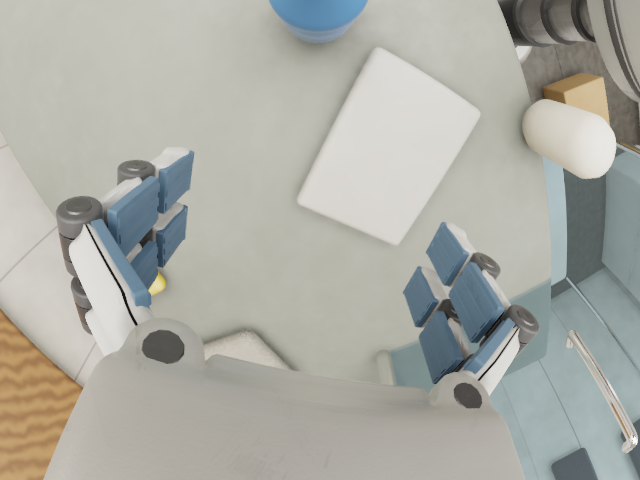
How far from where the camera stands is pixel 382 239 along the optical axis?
1.772 feet

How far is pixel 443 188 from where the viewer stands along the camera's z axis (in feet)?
1.68

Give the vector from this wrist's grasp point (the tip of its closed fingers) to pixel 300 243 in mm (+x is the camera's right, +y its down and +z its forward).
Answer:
(-31, 12, 419)

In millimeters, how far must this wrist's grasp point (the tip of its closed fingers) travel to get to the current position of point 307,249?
427

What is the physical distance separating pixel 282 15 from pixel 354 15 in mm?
67

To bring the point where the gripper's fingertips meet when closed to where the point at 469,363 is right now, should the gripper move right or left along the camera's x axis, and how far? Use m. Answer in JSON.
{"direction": "right", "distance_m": 0.044}

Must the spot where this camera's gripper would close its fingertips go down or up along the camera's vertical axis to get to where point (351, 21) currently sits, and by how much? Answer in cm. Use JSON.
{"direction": "up", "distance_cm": 20.3}

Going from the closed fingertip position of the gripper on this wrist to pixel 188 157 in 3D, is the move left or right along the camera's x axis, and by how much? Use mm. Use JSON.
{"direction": "left", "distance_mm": 51}

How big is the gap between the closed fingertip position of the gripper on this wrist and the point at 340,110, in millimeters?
342

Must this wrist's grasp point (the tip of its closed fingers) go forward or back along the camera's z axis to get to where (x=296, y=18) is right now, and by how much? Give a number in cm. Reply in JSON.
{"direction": "forward", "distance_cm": 8.4}

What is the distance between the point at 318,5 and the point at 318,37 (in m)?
0.10

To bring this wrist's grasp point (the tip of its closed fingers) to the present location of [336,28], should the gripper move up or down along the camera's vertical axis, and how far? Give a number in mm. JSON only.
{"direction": "up", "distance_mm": 195}

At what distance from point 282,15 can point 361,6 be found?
7.3cm

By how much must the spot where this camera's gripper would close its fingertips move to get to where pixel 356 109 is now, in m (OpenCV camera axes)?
(0.057, -0.183, 0.274)

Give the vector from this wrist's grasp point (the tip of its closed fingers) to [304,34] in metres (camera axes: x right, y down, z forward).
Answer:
(-0.012, -0.219, 0.142)

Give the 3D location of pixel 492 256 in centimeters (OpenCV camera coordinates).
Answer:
(36.2, 3.5, 58.8)

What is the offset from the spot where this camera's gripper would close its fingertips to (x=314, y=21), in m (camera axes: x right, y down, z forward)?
(0.000, -0.190, 0.084)

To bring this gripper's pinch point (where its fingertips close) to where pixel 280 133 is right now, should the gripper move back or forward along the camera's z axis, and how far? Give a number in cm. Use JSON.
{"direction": "forward", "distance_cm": 31.4}

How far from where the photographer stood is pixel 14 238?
52.2 cm

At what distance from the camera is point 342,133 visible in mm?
442
